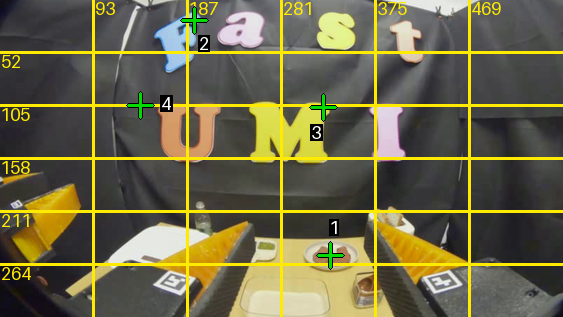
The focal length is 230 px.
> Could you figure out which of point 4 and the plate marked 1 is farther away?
point 4
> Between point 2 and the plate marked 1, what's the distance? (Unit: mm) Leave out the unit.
1352
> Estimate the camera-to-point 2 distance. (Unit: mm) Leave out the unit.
871
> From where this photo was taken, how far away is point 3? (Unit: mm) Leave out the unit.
1002
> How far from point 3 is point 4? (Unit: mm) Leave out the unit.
875
